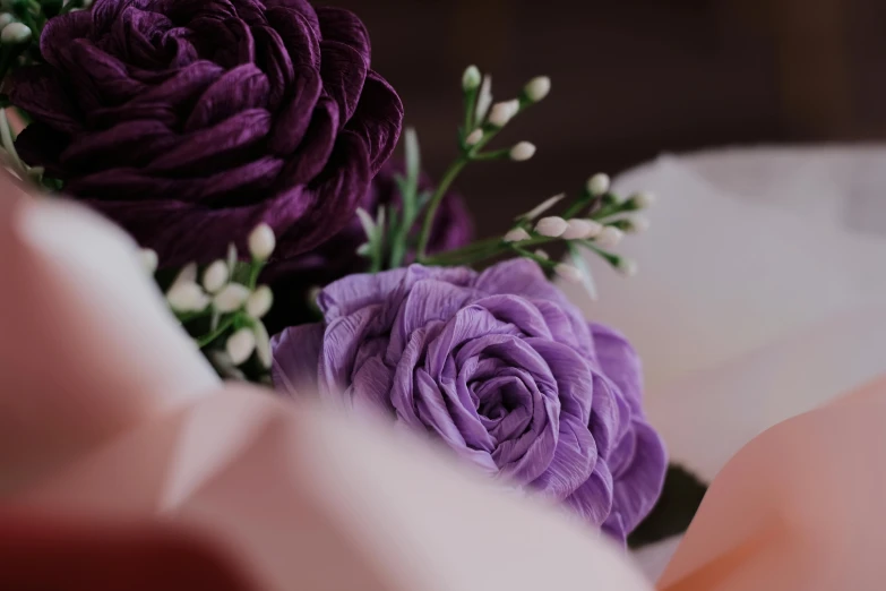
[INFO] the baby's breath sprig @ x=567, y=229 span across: 2 centimetres
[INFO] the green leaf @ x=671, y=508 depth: 28 centimetres
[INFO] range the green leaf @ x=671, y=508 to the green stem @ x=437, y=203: 8 centimetres
